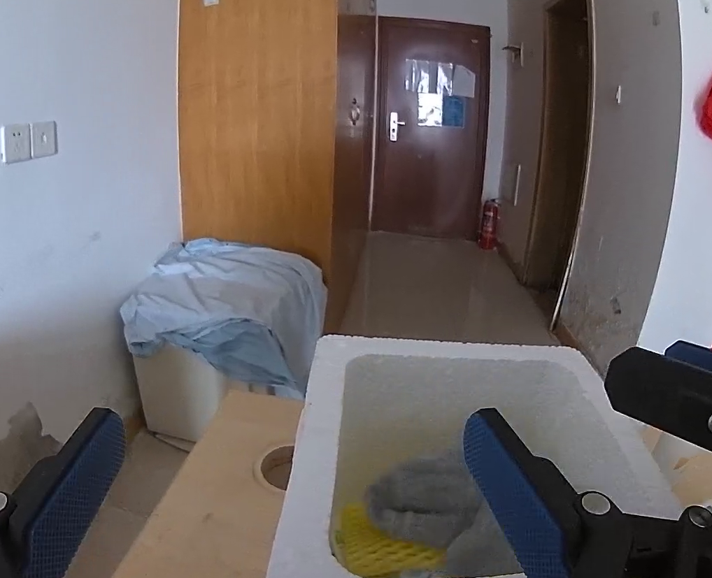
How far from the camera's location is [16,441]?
0.739 m

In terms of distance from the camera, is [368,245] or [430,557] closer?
[430,557]

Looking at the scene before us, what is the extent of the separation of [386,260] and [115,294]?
2369 millimetres

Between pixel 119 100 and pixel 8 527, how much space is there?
51.49 inches

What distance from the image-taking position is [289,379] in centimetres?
120.0

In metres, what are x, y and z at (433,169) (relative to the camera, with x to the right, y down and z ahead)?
(0.731, -1.091, 3.828)

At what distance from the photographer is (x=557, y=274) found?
2.809 metres

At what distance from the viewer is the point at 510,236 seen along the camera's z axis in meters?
3.357

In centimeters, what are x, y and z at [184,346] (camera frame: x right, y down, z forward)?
(-48.2, 16.4, 114.0)

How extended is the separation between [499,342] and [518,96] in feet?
7.090

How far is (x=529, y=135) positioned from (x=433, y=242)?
1356mm

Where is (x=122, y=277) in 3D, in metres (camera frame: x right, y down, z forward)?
(-0.717, -0.037, 1.192)

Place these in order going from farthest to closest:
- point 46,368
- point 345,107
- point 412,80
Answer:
point 412,80 > point 345,107 > point 46,368

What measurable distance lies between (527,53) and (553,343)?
2209mm

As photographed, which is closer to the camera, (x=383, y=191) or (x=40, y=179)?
(x=40, y=179)

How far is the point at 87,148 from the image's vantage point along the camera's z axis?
937mm

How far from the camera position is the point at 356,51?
1890 millimetres

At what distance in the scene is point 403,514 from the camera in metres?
0.230

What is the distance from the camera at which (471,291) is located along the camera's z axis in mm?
2839

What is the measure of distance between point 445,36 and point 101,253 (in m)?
3.531

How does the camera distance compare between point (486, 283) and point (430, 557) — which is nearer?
point (430, 557)

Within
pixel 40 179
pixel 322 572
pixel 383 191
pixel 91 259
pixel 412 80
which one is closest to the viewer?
pixel 322 572

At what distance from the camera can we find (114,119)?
103.1 centimetres
